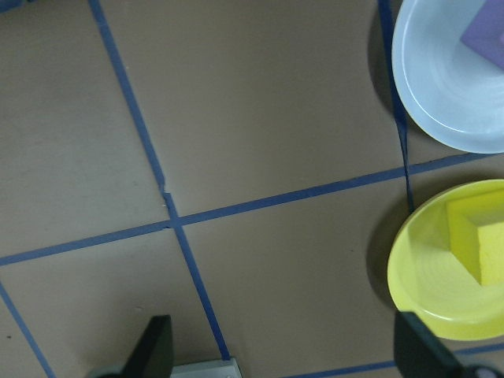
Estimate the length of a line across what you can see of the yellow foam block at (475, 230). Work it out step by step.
Physical size ≈ 7.6 cm
Endpoints: (475, 196), (475, 278)
Apparent size = 278 - 196 = 82 px
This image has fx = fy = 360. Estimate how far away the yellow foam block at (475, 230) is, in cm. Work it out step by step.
Distance = focal length · physical size / apparent size = 360 · 7.6 / 82 = 33.4 cm
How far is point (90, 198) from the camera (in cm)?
39.1
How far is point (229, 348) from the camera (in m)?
0.450
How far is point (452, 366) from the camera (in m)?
0.109
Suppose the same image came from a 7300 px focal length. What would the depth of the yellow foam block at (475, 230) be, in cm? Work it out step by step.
Distance = focal length · physical size / apparent size = 7300 · 7.6 / 82 = 676.6 cm
